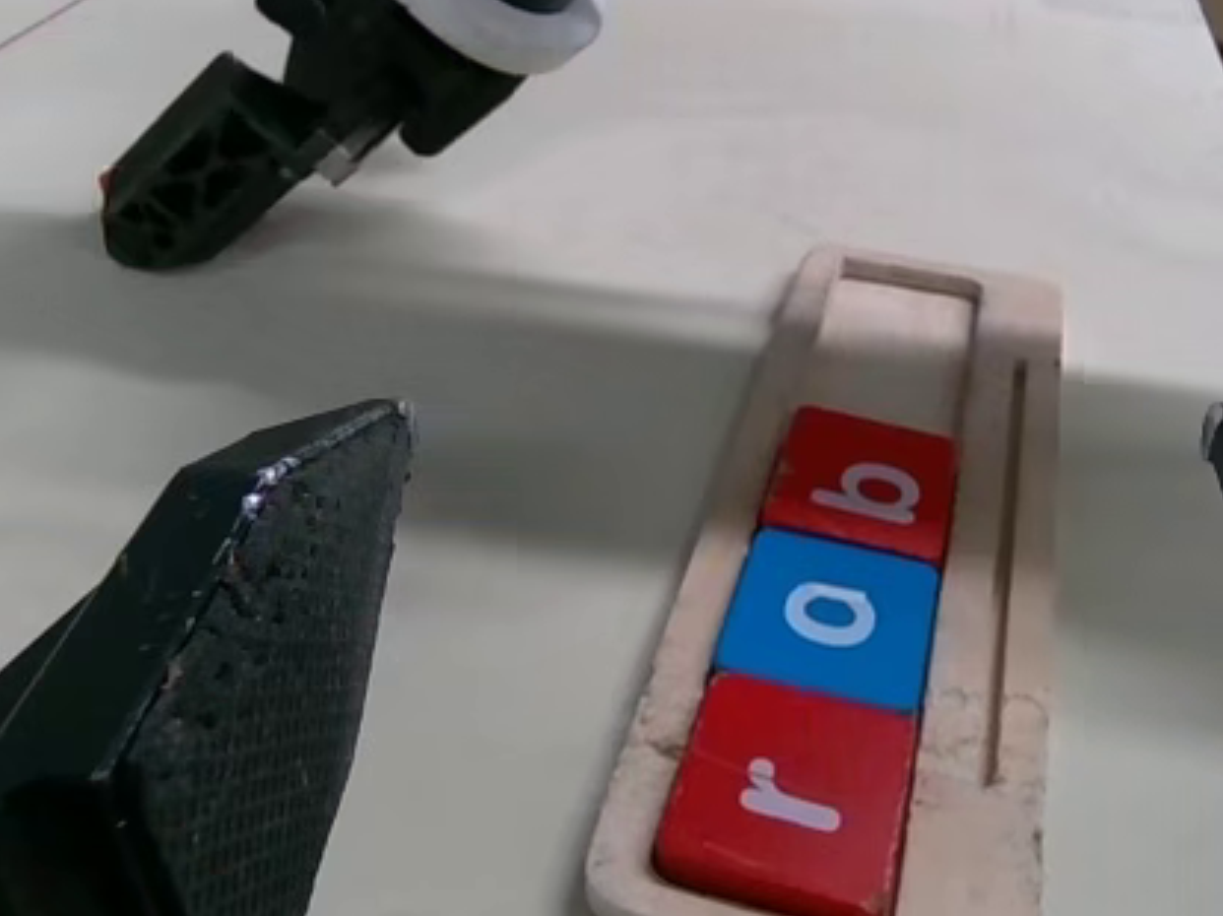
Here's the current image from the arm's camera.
Q1. how wide would u say the red block near (787, 805) is
Report lengths in cm.
A1. 3.1cm

Q2. Quick check: width of the blue tile in cm?
A2. 3.1cm

Q3. What's the distance to the red block near (787, 805) from the camera position in cm?
A3. 15.9cm

Q4. Distance of the red block near (787, 805) relative to the blue tile near (828, 619) in cm?
A4. 3.4cm

